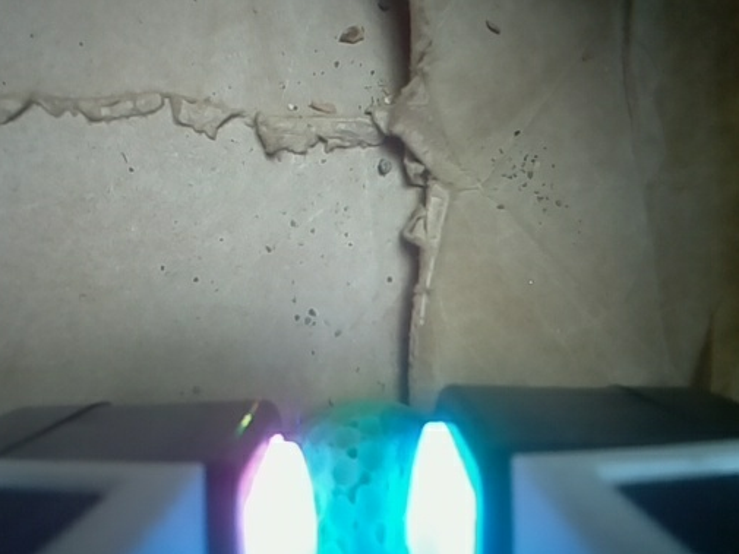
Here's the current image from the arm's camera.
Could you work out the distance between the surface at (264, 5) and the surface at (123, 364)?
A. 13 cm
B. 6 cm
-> B. 6 cm
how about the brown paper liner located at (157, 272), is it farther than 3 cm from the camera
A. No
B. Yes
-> B. Yes
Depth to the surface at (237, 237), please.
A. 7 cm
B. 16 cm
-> A. 7 cm
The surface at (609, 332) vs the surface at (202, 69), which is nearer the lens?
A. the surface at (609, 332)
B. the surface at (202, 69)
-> B. the surface at (202, 69)
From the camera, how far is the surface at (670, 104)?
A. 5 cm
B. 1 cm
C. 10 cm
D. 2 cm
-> C. 10 cm
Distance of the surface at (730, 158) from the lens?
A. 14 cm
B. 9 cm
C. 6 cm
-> B. 9 cm
